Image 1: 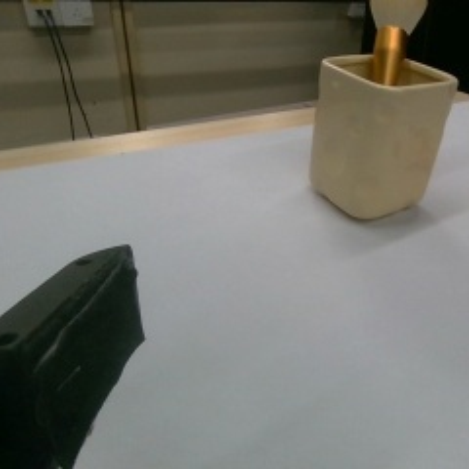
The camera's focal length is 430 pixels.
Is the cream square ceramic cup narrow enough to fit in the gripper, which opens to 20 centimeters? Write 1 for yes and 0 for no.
1

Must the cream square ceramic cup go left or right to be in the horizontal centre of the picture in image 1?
Left.

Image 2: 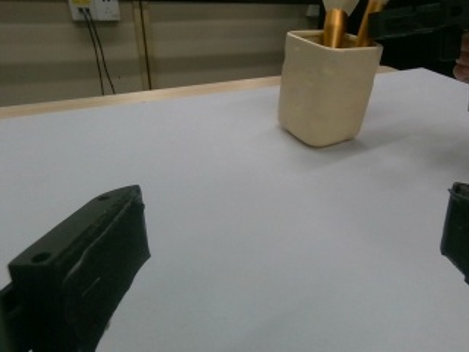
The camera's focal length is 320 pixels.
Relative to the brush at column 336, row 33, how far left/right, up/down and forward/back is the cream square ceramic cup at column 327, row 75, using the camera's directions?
Left: 1.7 centimeters, down: 5.8 centimeters and back: 3.8 centimeters.

